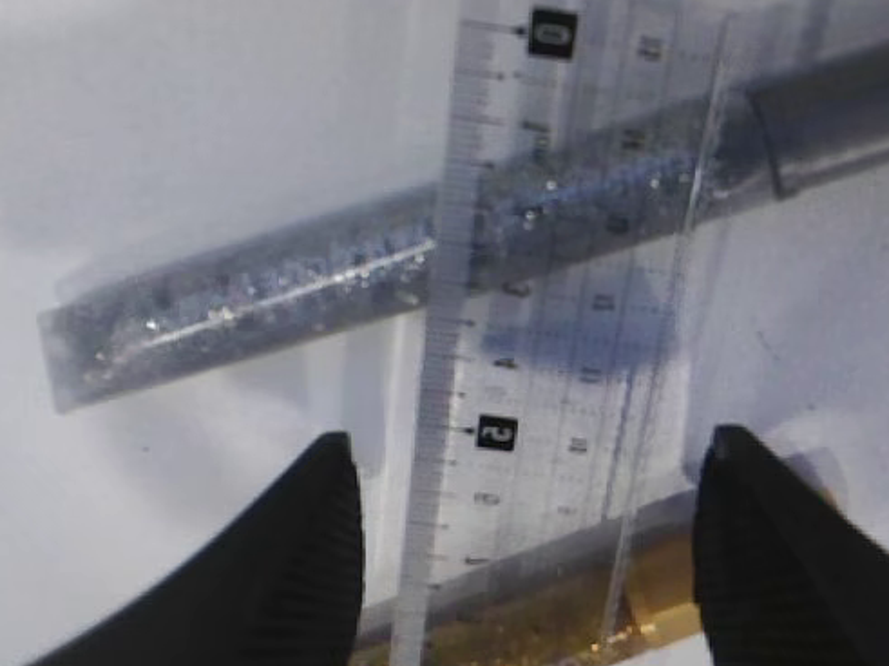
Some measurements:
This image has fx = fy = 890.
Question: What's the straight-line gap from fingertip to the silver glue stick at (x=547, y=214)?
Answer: 35 millimetres

